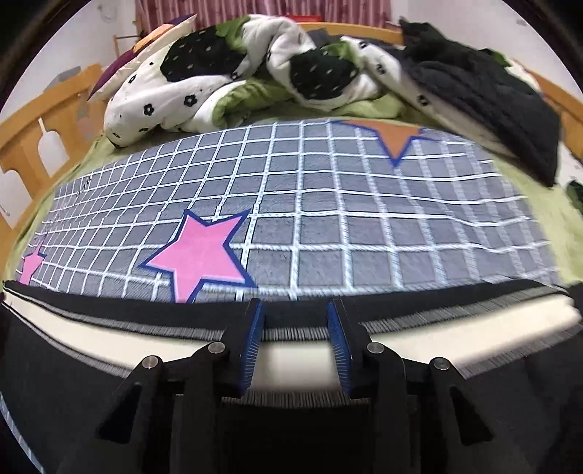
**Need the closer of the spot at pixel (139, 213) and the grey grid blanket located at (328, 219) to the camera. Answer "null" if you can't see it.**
grey grid blanket located at (328, 219)

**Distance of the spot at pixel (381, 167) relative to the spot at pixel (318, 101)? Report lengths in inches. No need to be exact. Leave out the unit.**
9

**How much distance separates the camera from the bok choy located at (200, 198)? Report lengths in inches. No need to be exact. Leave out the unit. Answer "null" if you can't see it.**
null

